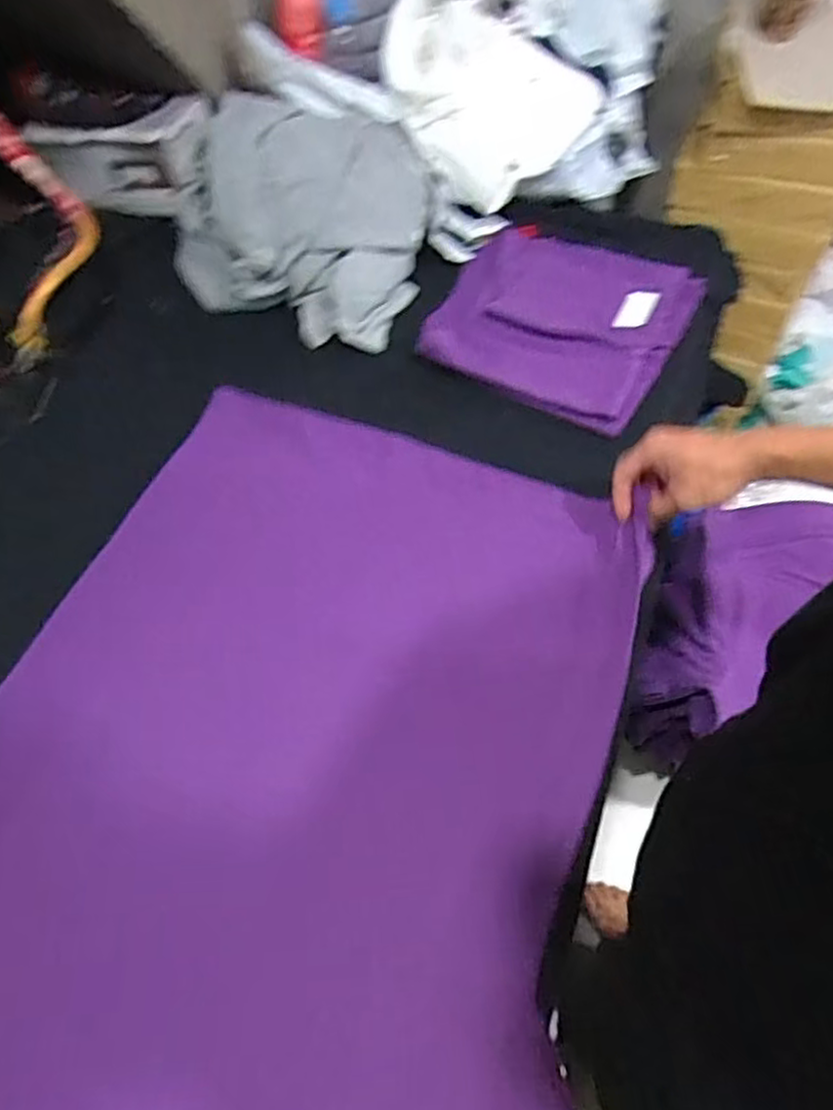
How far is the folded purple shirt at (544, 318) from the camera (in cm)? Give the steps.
Edges: (461, 267), (668, 358)
Real size ≈ 28.4 cm
Apparent size = √((668 - 461)² + (358 - 267)²) = 226 px
Focal length ≈ 700 px
Distance from the camera = focal length × real size / apparent size = 700 × 28.4 / 226 = 88.0 cm
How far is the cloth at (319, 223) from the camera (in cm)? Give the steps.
Edges: (180, 193), (421, 246)
Real size ≈ 32.1 cm
Apparent size = √((421 - 180)² + (246 - 193)²) = 247 px
Distance from the camera = focal length × real size / apparent size = 700 × 32.1 / 247 = 91.0 cm
